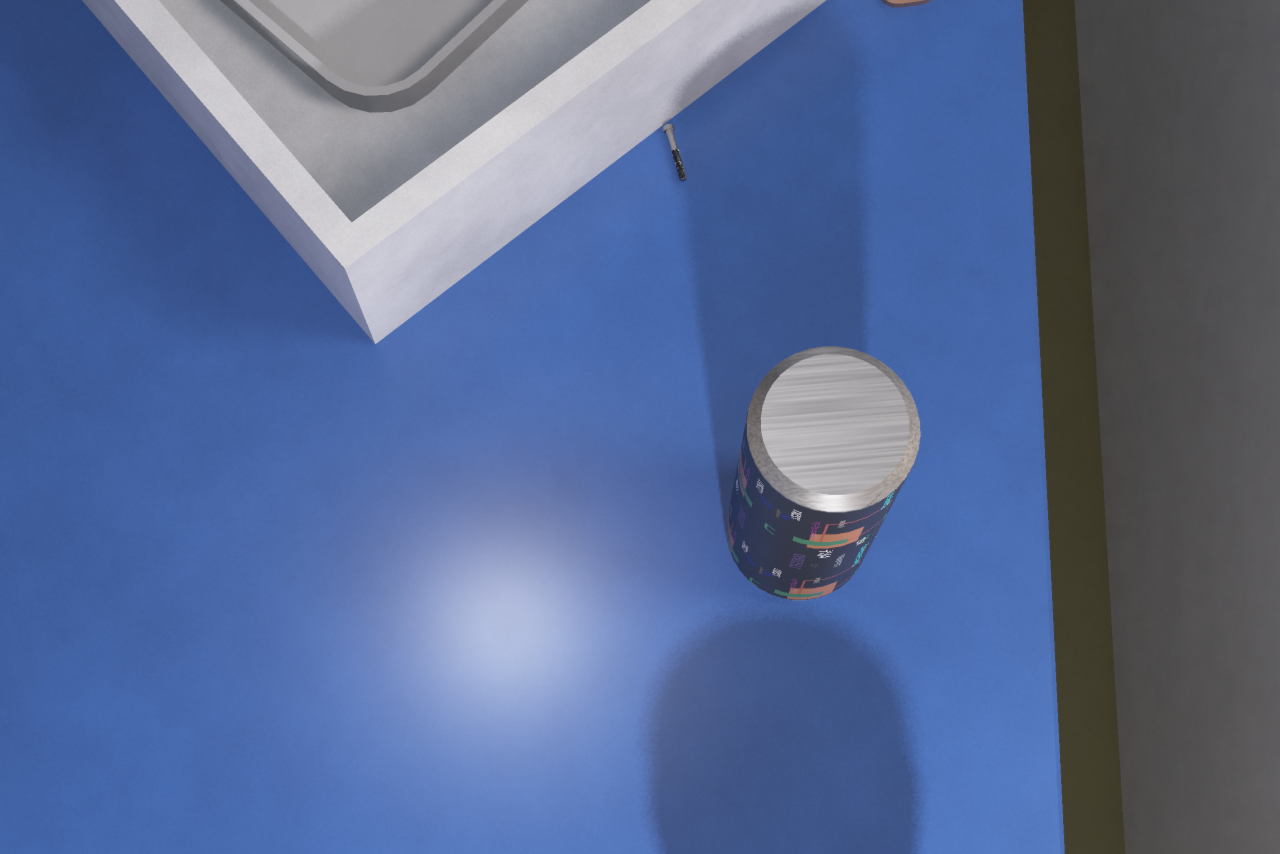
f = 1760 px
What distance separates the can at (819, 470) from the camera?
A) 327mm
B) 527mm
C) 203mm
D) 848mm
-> B
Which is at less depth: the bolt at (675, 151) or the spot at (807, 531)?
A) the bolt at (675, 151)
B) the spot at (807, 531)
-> B
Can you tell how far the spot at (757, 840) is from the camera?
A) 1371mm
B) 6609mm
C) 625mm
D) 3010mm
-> C
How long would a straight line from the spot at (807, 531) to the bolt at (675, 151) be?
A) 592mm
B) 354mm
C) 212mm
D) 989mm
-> C
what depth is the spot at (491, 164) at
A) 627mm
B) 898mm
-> A
